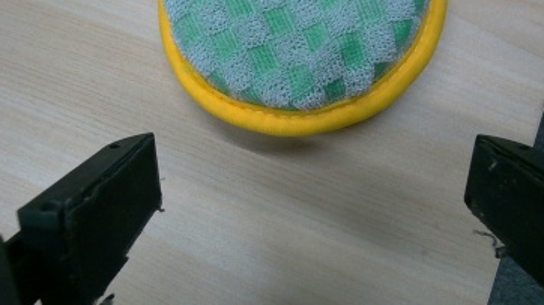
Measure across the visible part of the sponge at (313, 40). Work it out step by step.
Actual size ≈ 11.1 cm
Edges: (163, 40), (438, 40)
Apparent size = 438 - 163 = 275 px
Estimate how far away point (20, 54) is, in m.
0.160
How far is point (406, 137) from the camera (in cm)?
13.7
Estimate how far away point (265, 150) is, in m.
0.142
